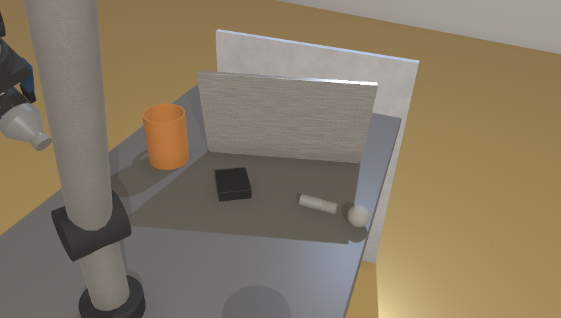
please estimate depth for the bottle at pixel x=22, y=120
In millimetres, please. That's 743 mm.
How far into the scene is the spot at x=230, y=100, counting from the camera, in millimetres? 865 mm or so.
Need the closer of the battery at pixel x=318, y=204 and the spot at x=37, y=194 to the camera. It looks like the battery at pixel x=318, y=204 is nearer.
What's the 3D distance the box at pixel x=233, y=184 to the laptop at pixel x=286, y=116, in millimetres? Looks like 171 mm.
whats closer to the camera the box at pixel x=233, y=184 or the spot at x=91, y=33 The spot at x=91, y=33 is nearer the lens.
